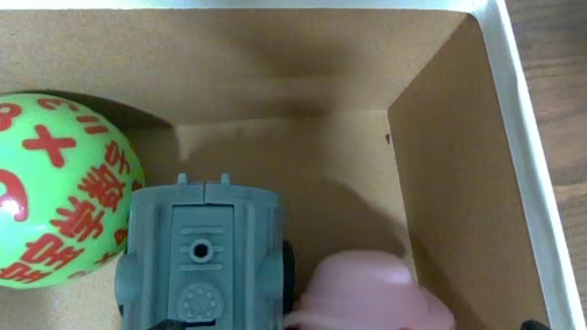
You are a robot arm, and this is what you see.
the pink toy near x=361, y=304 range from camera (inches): 5.8
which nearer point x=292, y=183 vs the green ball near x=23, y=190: green ball near x=23, y=190
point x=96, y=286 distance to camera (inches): 7.4
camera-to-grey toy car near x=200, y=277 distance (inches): 5.0
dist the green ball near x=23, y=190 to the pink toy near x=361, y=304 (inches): 4.2
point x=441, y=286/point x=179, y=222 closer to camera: point x=179, y=222
